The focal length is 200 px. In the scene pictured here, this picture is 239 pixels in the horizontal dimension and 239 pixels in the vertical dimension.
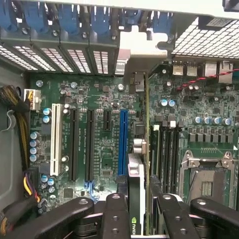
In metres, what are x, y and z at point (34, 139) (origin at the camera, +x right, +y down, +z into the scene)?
(-0.103, 0.025, 0.240)

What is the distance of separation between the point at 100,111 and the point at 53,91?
0.064m

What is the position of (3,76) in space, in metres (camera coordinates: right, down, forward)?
(-0.115, -0.042, 0.196)

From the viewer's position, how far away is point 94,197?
24.8 cm

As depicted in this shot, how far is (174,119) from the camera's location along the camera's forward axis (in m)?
0.246

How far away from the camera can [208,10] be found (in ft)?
0.335

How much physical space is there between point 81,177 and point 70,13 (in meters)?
0.188

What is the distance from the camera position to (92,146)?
23.8 cm

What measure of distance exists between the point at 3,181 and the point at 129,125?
15.1 centimetres

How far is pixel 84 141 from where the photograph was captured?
0.248m

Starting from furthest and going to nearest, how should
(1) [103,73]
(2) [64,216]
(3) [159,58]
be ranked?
(1) [103,73] > (3) [159,58] > (2) [64,216]

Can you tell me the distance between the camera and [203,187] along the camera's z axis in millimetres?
256

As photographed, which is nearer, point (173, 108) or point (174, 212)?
point (174, 212)

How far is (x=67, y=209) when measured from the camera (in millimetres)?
91

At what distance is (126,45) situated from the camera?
0.146 metres

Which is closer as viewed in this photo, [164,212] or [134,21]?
[164,212]

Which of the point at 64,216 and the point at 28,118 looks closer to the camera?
the point at 64,216

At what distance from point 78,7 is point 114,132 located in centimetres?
15.2

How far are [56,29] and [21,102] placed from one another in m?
0.081

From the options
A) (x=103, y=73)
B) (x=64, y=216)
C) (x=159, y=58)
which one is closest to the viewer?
(x=64, y=216)

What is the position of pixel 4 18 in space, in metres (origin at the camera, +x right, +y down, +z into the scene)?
(-0.072, -0.063, 0.125)

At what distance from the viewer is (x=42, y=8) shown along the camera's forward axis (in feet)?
0.405

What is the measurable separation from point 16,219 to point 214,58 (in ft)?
0.862
